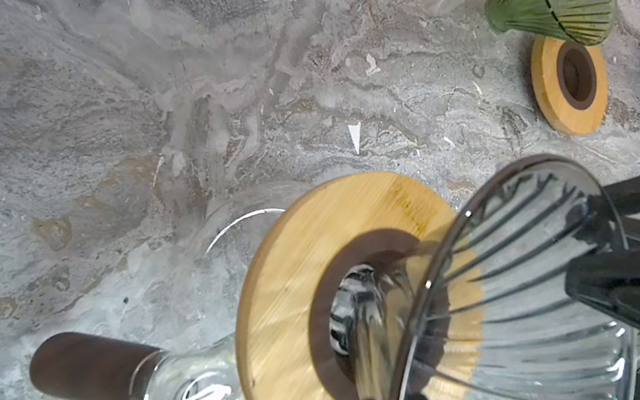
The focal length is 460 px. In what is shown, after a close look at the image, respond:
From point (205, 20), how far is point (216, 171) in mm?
80

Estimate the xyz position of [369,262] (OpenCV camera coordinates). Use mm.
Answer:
(18, 20, 165)

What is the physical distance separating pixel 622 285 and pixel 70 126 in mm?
241

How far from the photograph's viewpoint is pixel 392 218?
0.168m

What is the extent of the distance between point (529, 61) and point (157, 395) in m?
0.375

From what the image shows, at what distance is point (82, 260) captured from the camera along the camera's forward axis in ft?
0.789

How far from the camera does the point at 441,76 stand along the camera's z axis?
342 millimetres

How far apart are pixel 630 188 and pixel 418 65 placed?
0.218m

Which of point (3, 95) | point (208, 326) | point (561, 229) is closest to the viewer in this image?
point (561, 229)

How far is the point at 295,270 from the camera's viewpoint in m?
0.156

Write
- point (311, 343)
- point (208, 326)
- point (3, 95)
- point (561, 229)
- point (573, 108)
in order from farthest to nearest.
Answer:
point (573, 108)
point (208, 326)
point (3, 95)
point (311, 343)
point (561, 229)

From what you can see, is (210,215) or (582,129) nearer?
(210,215)

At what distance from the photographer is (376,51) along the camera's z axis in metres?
0.316

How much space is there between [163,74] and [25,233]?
0.093 m

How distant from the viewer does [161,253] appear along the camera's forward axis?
0.256m

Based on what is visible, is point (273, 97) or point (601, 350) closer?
point (601, 350)

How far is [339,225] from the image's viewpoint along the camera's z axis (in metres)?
0.161

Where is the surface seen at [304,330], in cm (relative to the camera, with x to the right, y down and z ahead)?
(-0.4, 3.9, 15.6)

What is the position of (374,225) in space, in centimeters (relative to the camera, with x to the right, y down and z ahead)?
(2.0, 0.8, 16.5)

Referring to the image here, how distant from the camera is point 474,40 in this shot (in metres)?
0.359

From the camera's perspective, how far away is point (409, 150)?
0.326 m

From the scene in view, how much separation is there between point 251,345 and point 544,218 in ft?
0.316

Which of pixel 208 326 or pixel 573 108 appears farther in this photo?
pixel 573 108
